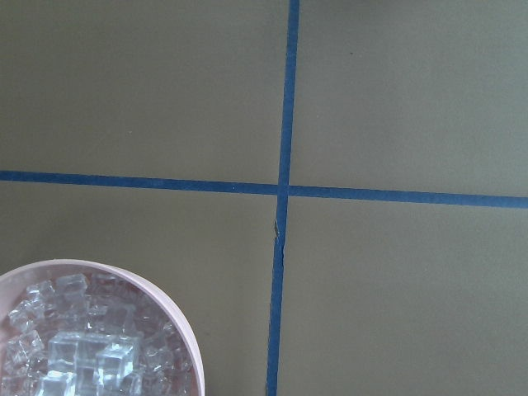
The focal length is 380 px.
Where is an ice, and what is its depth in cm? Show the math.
Position in the image: (58, 384)
Endpoints: (39, 383), (75, 383)
Apparent span = 75 − 39 = 36 px
True span ≈ 3.0 cm
Depth = focal length × true span ÷ apparent span = 380 × 3.0 ÷ 36 = 31.7 cm
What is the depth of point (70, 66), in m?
0.382
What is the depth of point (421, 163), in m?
0.358
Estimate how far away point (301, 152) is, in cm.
36.4
